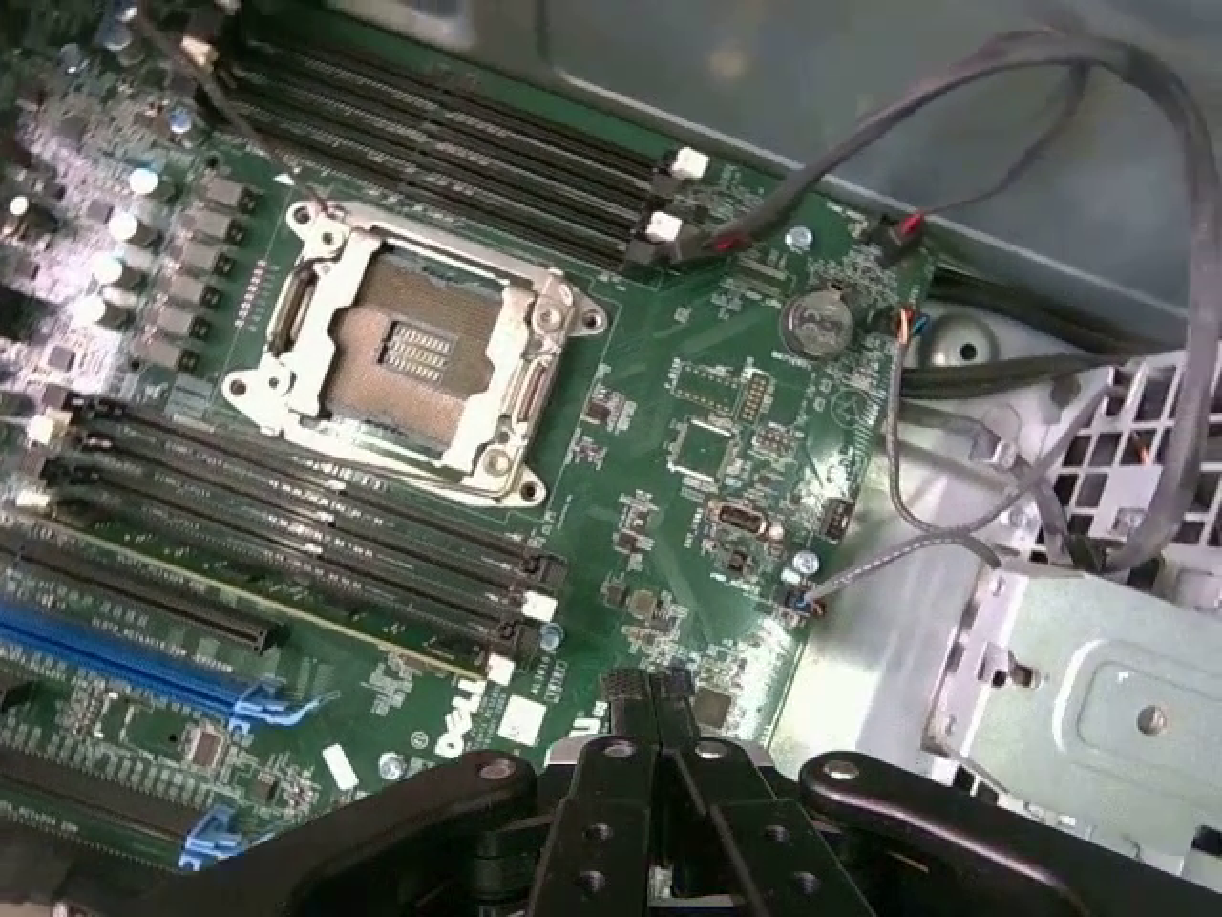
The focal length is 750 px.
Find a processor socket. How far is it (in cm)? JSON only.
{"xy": [409, 363], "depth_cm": 23.0}
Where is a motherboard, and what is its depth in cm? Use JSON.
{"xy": [384, 449], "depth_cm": 22.9}
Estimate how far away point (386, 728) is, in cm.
23.0
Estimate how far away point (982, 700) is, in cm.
15.6
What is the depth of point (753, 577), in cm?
23.4
